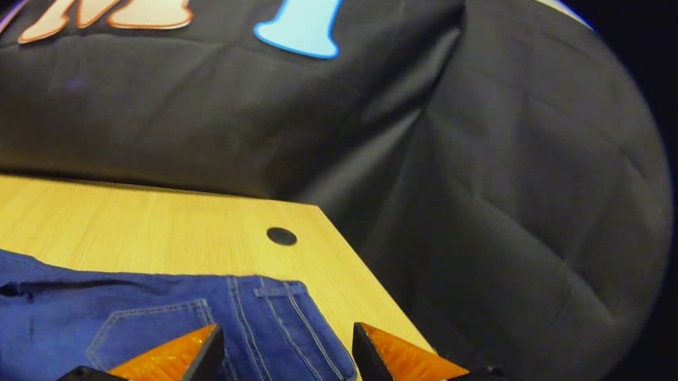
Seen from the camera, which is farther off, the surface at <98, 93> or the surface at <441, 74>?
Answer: surface at <441, 74>
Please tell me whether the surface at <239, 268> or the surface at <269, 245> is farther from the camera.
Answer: surface at <269, 245>
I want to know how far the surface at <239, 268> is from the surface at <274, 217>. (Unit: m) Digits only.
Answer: 0.200
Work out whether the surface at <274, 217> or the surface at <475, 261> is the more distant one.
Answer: surface at <475, 261>
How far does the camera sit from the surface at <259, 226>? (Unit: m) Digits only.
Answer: 0.427
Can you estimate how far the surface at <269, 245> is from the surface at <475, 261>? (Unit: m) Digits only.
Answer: 0.546
